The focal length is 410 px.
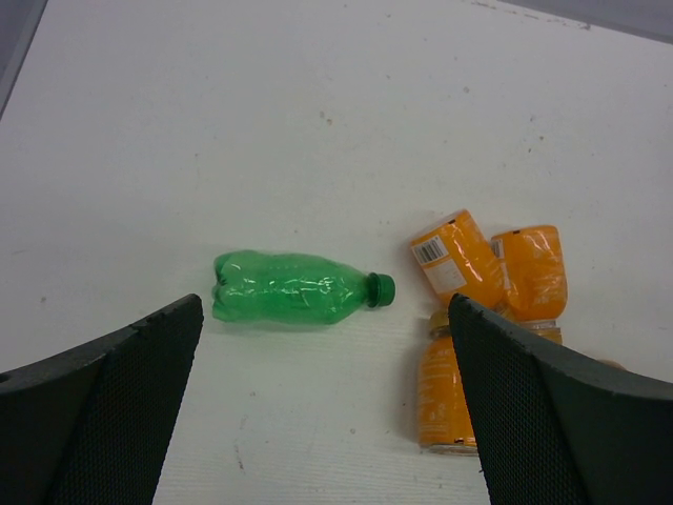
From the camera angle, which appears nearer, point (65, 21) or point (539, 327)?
point (539, 327)

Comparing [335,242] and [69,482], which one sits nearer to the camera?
[69,482]

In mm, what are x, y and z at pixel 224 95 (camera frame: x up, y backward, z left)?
(168, -427, 124)

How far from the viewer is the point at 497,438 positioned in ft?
0.345

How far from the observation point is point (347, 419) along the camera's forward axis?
35.9 centimetres

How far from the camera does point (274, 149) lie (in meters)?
0.420

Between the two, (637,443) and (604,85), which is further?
(604,85)

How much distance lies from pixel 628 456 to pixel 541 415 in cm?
2.4

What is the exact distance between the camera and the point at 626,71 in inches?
21.89

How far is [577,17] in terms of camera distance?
570 mm

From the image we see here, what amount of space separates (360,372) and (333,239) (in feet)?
0.423

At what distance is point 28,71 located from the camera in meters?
0.393

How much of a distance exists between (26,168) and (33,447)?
39.7 cm

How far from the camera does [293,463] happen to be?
1.117 ft

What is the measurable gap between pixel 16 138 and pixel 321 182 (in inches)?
11.20

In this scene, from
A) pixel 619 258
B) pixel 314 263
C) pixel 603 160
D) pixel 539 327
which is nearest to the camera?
pixel 314 263

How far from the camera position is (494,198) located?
455mm

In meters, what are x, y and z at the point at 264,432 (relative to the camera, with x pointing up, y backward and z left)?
(-0.149, -0.343, 0.066)

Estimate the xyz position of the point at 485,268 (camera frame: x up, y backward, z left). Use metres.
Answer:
(-0.012, -0.368, -0.127)

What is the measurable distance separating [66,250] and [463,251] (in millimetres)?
348

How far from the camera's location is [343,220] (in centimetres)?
41.2

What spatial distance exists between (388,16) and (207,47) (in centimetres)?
22.3

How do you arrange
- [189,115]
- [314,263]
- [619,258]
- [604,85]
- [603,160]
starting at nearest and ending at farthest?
[314,263] → [189,115] → [619,258] → [603,160] → [604,85]
